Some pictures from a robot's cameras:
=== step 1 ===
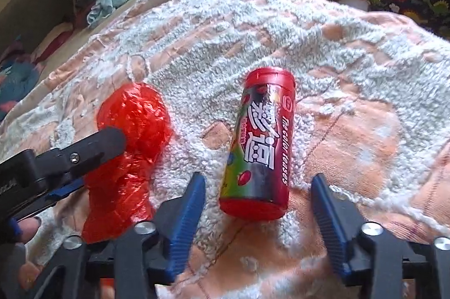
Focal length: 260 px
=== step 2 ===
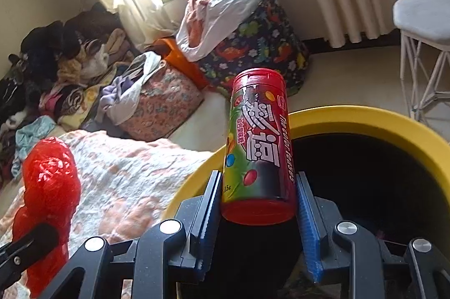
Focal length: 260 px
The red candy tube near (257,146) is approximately 32 mm in width.
